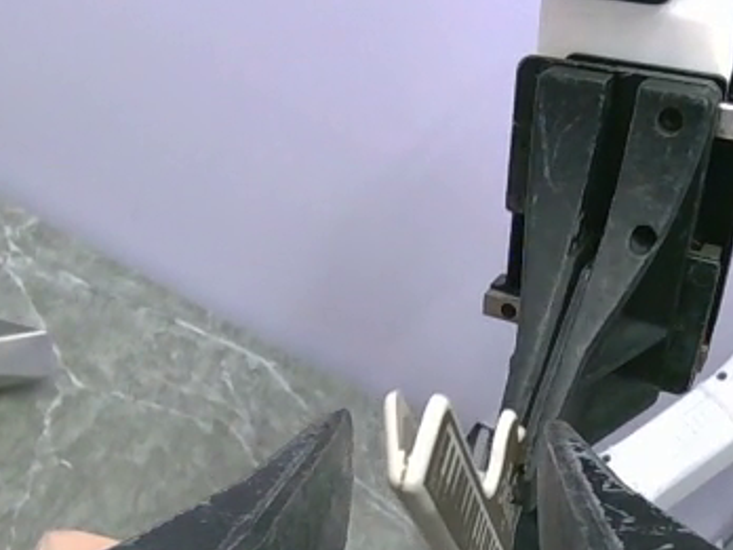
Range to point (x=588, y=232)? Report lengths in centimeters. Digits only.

23.5

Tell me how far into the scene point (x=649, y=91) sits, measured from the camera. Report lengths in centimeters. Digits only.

22.5

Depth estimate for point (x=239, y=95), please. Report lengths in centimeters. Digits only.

79.7

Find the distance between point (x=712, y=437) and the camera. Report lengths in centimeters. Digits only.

51.4

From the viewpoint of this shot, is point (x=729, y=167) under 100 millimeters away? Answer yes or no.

No

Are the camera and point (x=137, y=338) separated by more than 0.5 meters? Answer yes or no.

Yes

